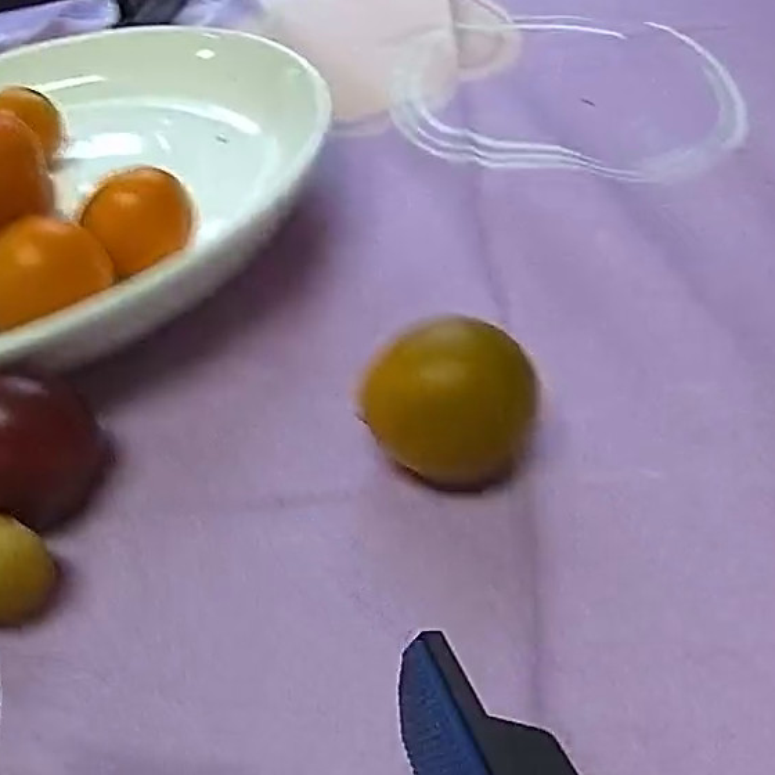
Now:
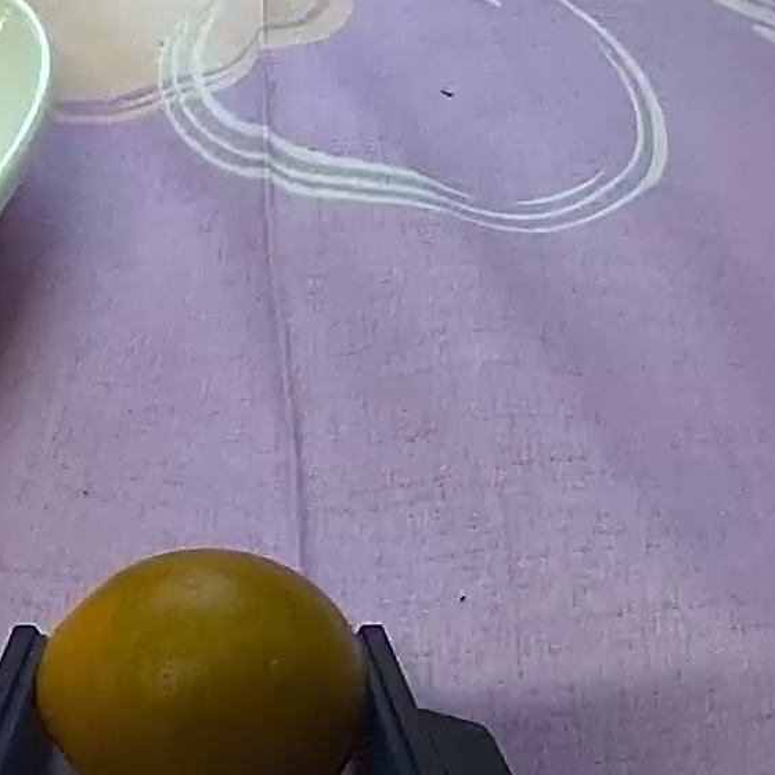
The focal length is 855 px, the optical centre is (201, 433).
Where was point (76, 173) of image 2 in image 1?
[342, 168]
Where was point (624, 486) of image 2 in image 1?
[707, 317]
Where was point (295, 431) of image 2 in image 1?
[502, 297]
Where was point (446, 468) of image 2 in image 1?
[594, 310]
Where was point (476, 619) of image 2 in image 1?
[616, 383]
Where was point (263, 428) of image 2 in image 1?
[482, 296]
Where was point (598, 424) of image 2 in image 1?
[690, 285]
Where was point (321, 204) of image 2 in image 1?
[508, 174]
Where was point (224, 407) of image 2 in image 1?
[458, 287]
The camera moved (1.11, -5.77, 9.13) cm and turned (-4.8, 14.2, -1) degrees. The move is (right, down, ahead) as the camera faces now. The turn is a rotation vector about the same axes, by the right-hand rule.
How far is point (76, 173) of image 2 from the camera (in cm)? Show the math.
Same point in image 1: (342, 168)
Lens distortion: too large to triangulate
Estimated depth ≈ 20.2 cm
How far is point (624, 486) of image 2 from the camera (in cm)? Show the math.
Same point in image 1: (707, 317)
Lens distortion: too large to triangulate
Estimated depth ≈ 13.8 cm
